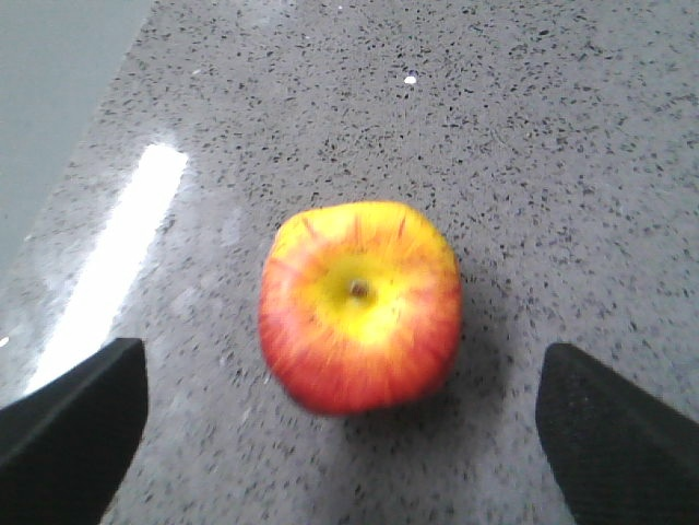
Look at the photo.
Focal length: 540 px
depth of the apple at (360, 312): 6.3 inches
the apple at (360, 312) physical width: 2.4 inches
